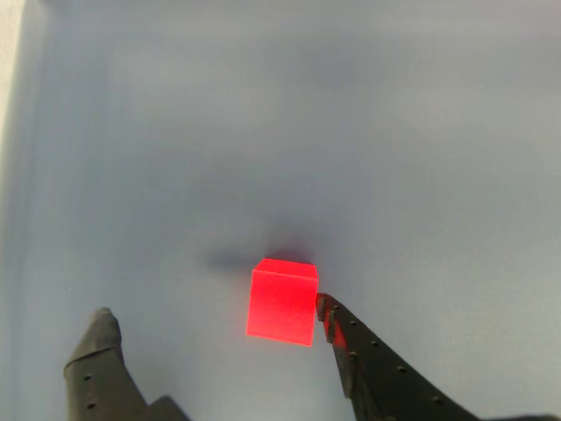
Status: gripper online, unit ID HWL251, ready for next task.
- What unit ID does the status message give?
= The unit ID is HWL251.
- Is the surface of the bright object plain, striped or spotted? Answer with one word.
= Plain
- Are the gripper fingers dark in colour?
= Yes, the gripper fingers are dark.
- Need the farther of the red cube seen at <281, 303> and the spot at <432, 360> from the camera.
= spot at <432, 360>
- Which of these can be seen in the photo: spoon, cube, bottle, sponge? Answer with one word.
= Cube
